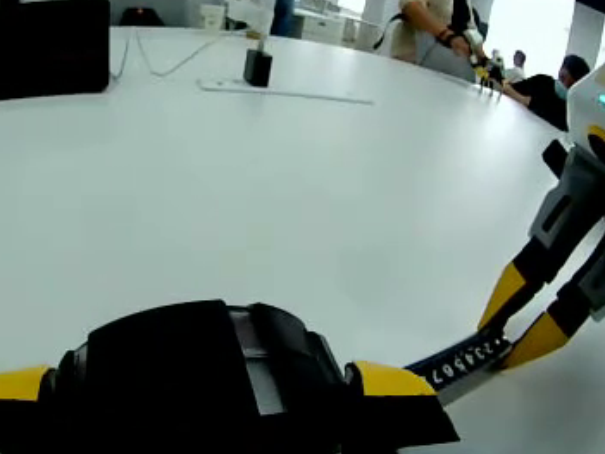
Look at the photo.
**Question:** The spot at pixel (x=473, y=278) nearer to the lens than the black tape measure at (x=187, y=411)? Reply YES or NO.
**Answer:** NO

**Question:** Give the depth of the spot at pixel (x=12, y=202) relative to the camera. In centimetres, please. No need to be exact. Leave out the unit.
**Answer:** 20

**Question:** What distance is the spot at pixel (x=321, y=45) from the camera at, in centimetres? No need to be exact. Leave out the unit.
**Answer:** 112

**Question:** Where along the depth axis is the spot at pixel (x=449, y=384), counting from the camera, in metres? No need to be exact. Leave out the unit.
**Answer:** 0.17

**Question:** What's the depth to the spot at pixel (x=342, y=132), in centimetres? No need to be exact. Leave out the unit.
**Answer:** 47

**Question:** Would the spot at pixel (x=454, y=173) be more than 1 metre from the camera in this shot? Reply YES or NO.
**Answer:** NO

